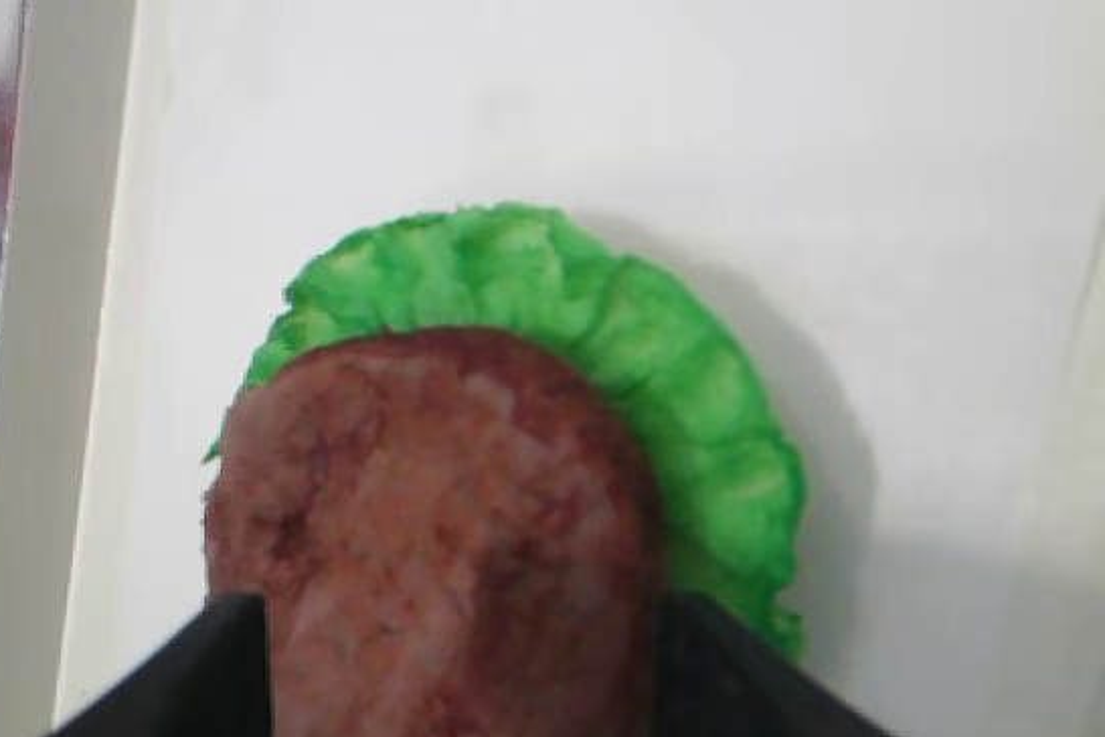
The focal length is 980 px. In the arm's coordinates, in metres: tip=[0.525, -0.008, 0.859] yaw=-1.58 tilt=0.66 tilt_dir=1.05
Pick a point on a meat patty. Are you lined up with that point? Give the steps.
Meat patty: pixel (432, 497)
Spot straight below the gripper: (553, 619)
Error right in the image ≈ -0.020 m
Error up in the image ≈ 0.017 m
Image right, in the arm's axes = (cos(yaw), sin(yaw)) = (cos(-1.58), sin(-1.58)) = (-0.009, -1.000)
Image up, in the arm's axes = (-sin(yaw), cos(yaw)) = (1.000, -0.009)
Move = error right × image right + error up × image up = -0.020 × (-0.009, -1.000) + 0.017 × (1.000, -0.009) = (0.017, 0.020) m
Target = tip + move = (0.525, -0.008) + (0.017, 0.020) = (0.542, 0.012) m
Distance to move = √(0.017² + 0.020²) = 0.026 m
Lined up (within 0.02 m)? 0.026 ≥ 0.02, so no
